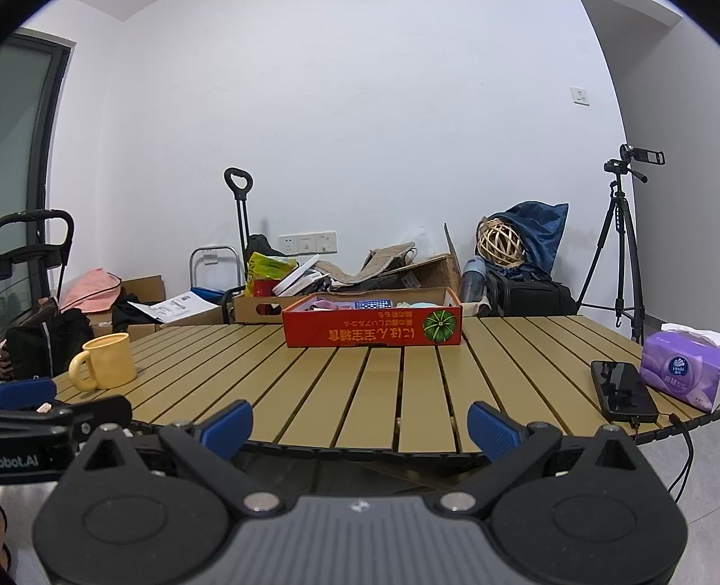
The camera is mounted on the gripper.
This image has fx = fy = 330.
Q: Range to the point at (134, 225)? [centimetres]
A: 152.5 centimetres
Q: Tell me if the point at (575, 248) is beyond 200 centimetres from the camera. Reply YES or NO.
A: NO
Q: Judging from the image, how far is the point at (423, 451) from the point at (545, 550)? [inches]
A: 10.5 inches
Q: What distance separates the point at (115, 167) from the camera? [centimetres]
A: 145.6 centimetres
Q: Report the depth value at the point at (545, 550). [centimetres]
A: 3.8 centimetres
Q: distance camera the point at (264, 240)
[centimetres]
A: 124.3 centimetres
